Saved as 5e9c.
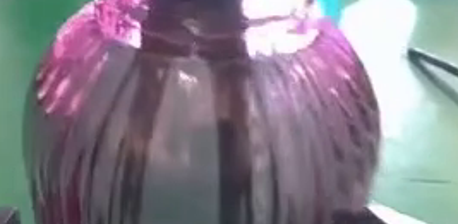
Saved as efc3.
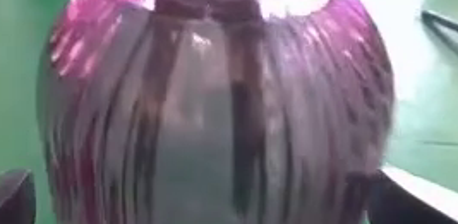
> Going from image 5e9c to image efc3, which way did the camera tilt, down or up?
Down.
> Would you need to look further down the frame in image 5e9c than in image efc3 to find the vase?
Yes.
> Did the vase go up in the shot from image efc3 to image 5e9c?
No.
